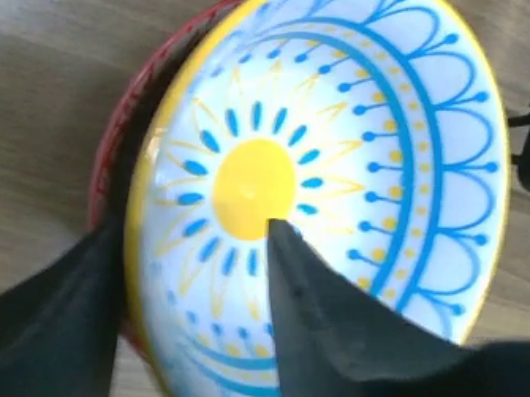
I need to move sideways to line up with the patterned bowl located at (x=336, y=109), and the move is 3.9 cm right.
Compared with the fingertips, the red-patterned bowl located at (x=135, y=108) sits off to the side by 1.3 cm left.
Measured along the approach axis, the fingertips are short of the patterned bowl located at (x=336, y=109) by 4.2 cm.
